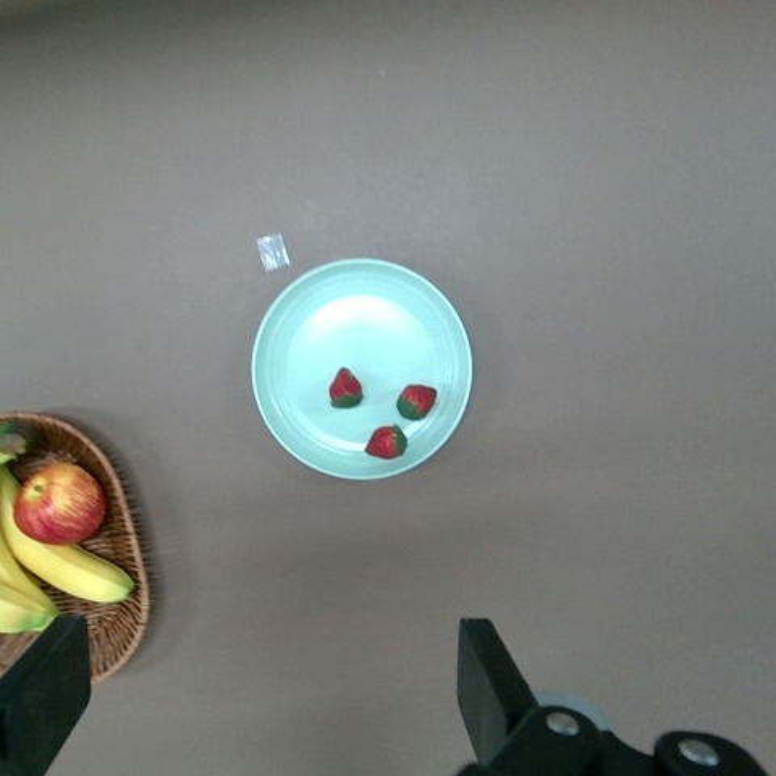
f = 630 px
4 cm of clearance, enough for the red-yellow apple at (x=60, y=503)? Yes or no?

no

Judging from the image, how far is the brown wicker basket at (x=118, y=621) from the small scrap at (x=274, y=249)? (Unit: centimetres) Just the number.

39.4

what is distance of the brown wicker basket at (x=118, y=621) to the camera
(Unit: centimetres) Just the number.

61.8

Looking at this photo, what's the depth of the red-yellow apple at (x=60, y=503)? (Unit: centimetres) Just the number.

55.4

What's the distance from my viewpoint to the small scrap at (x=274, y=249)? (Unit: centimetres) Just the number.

58.3

